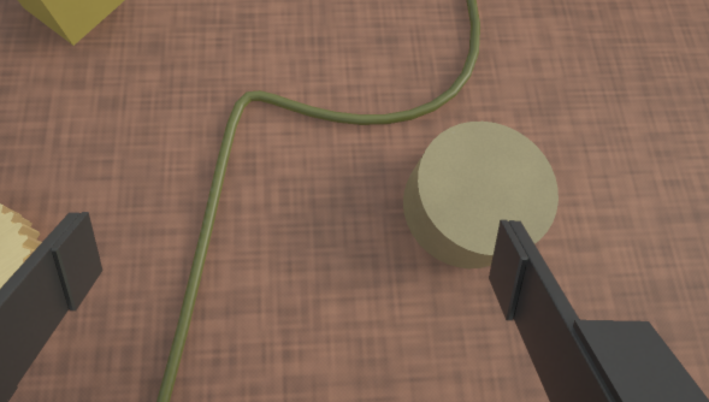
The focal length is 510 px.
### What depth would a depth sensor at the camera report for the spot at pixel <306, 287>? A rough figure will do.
About 8 inches

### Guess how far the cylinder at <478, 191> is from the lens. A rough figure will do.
About 8 inches

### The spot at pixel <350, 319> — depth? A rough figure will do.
About 8 inches

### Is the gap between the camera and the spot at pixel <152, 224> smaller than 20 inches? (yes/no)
Yes

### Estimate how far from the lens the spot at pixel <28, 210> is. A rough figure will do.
About 8 inches

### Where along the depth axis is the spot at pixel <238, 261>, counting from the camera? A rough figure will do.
About 8 inches

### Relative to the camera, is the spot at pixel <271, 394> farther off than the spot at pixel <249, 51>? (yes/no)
No

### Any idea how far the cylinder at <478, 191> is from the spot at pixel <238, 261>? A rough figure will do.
About 4 inches

